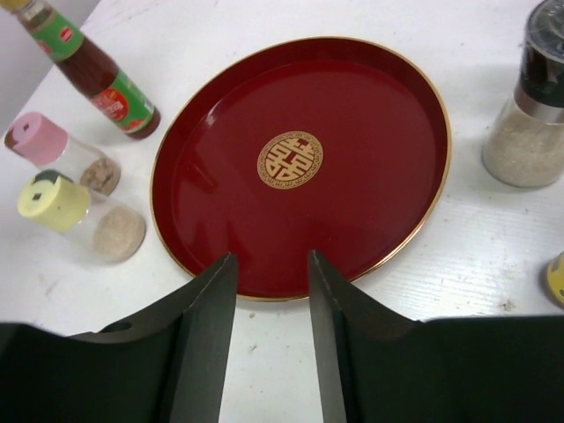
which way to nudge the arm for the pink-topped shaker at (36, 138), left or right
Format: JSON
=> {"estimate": "left"}
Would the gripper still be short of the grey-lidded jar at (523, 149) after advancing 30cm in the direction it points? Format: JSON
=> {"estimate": false}
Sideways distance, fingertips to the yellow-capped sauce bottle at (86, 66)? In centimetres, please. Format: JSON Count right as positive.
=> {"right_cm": -19.8}
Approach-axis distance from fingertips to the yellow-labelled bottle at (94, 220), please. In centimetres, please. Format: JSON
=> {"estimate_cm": 12.3}
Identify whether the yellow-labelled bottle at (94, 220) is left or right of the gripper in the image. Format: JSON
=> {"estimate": "left"}
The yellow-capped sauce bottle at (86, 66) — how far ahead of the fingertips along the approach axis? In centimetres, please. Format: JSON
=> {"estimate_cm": 26.8}
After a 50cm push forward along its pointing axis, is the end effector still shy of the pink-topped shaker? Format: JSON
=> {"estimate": false}
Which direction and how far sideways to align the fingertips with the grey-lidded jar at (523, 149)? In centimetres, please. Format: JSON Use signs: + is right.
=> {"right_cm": 18.0}
